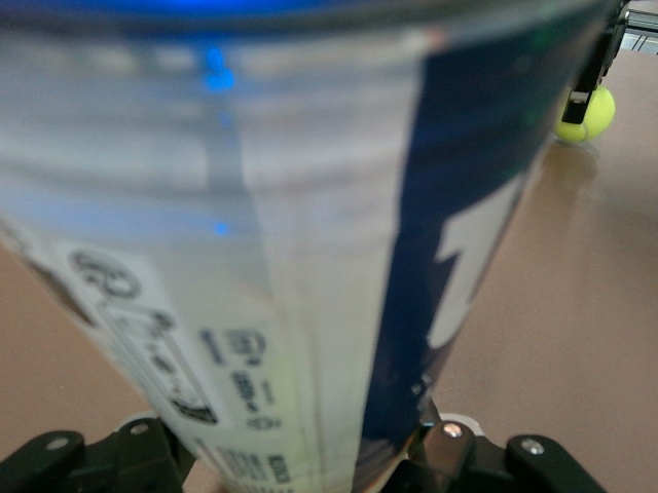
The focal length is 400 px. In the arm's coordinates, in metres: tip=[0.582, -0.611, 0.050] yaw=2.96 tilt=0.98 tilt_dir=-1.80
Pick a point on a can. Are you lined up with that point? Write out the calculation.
Can: pixel (289, 236)
Going straight down, the gripper lands at: (305, 459)
Gap right in the image ≈ -0.003 m
Gap up in the image ≈ -0.045 m (measured parallel to the ground, though from here the point appears above the landing spot)
Image right, in the arm's axes = (cos(yaw), sin(yaw)) = (cos(2.96), sin(2.96)) = (-0.984, 0.181)
Image up, in the arm's axes = (-sin(yaw), cos(yaw)) = (-0.181, -0.984)
Move = gap right · image right + gap up · image up = -0.003 · (-0.984, 0.181) + (-0.045) · (-0.181, -0.984) = (0.011, 0.044) m
Target = tip + move = (0.582, -0.611) + (0.011, 0.044) = (0.593, -0.567) m
Distance to move = √(0.011² + 0.044²) = 0.045 m
Lined up (within 0.02 m)? 0.045 ≥ 0.02, so no
